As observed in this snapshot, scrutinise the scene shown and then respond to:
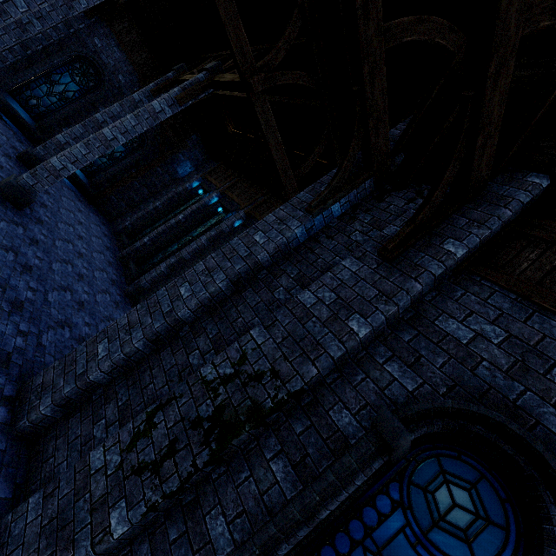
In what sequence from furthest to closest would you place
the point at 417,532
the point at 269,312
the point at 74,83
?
the point at 74,83
the point at 269,312
the point at 417,532

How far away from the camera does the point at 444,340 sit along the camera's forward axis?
9.51 feet

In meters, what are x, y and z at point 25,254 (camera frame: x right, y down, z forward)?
(-6.16, -0.58, 6.78)

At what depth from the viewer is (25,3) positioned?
617 centimetres

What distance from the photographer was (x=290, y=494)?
8.23 ft

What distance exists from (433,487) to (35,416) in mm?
4964

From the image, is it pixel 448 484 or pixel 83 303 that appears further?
pixel 83 303

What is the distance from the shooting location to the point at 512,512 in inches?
90.3

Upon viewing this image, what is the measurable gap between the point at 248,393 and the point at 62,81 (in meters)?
17.0

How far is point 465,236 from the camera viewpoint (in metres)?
3.29

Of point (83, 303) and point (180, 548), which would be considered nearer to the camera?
point (180, 548)

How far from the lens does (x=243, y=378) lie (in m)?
3.10

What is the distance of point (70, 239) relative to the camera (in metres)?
9.74

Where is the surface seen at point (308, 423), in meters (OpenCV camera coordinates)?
(0.31, 1.49, 2.84)

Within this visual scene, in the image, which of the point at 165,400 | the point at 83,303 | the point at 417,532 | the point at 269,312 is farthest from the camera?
the point at 83,303

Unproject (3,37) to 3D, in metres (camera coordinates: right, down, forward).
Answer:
(-8.59, -7.51, 8.69)

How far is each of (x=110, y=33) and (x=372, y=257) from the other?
642 inches

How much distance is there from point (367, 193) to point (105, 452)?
5.22 meters

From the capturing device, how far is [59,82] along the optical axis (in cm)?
1262

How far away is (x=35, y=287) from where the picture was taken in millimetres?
6258

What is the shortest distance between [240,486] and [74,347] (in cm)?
539

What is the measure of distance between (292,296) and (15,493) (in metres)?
4.17

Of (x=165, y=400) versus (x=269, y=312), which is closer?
(x=165, y=400)
